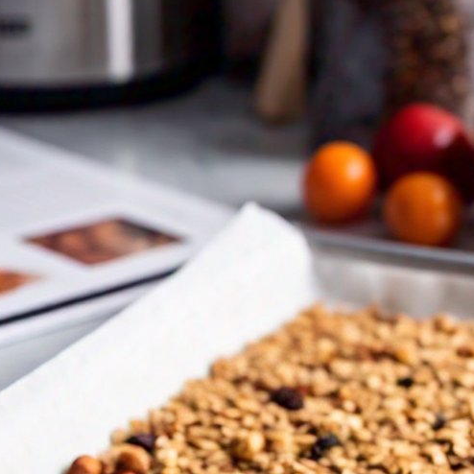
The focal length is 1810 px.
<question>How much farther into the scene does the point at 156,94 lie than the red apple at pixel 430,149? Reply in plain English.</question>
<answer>Relative to the camera, the point at 156,94 is deeper than the red apple at pixel 430,149 by 18.3 centimetres.</answer>
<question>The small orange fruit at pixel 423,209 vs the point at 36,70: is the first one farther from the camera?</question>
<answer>no</answer>
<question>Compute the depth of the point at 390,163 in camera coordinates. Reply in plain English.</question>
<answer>The point at 390,163 appears at a camera distance of 97.0 centimetres.</answer>
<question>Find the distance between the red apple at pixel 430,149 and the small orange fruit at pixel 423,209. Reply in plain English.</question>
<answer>The straight-line distance between the red apple at pixel 430,149 and the small orange fruit at pixel 423,209 is 4.8 centimetres.</answer>
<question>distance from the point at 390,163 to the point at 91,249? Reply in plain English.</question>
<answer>The direct distance between the point at 390,163 and the point at 91,249 works out to 17.4 centimetres.</answer>
